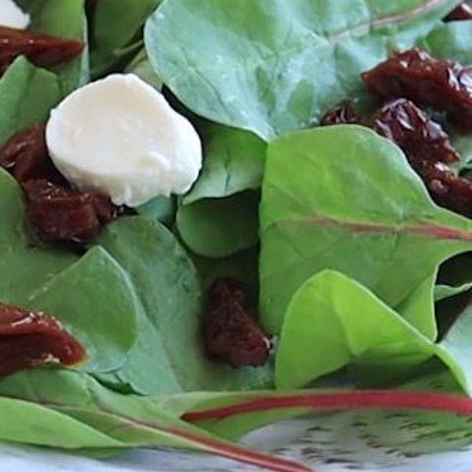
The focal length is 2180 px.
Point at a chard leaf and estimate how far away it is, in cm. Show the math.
Pixel: (165, 314)
Endpoints: (133, 218), (190, 389)
Apparent span = √((190 − 133)² + (389 − 218)²) = 180 px
True span ≈ 3.2 cm
Distance from the camera = focal length × true span / apparent span = 2180 × 3.2 / 180 = 38.8 cm
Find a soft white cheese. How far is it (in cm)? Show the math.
Pixel: (123, 141)
Endpoints: (50, 117), (199, 168)
Apparent span = √((199 − 50)² + (168 − 117)²) = 157 px
True span ≈ 2.8 cm
Distance from the camera = focal length × true span / apparent span = 2180 × 2.8 / 157 = 38.9 cm
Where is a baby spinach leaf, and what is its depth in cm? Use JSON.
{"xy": [66, 415], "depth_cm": 35.4}
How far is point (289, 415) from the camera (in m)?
0.367
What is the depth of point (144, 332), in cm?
37.7
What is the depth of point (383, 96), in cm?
41.2
